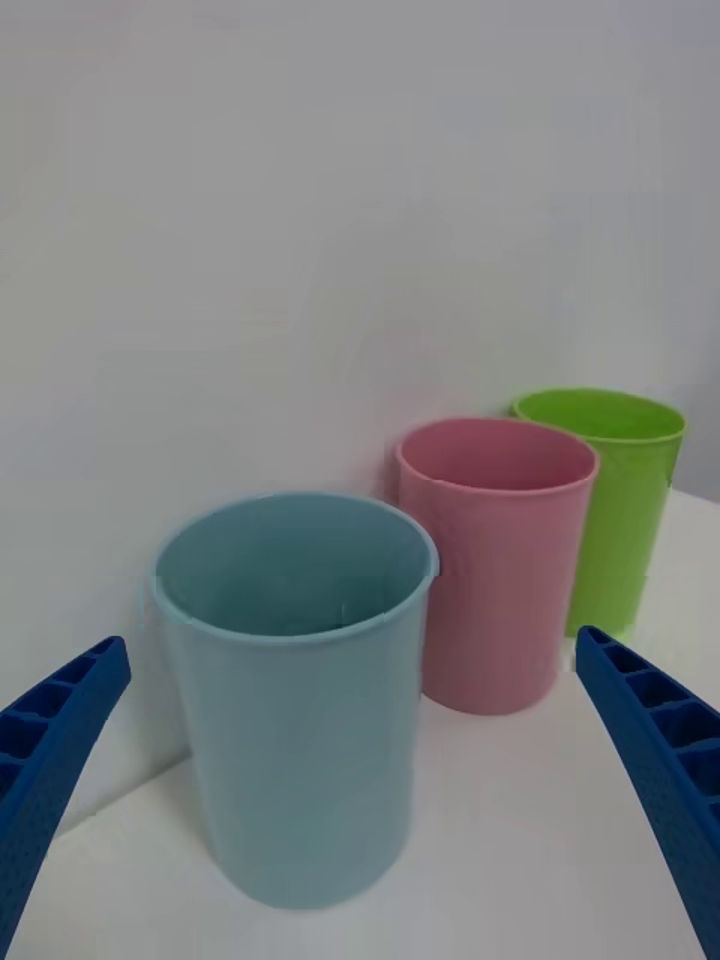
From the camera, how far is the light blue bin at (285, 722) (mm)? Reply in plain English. The light blue bin at (285, 722) is at a depth of 302 millimetres.
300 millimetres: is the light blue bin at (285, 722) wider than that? no
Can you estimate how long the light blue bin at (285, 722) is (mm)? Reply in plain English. The actual length of the light blue bin at (285, 722) is close to 266 millimetres.
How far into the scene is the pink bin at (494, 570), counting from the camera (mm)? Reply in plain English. As far as I can tell, the pink bin at (494, 570) is 457 millimetres from the camera.
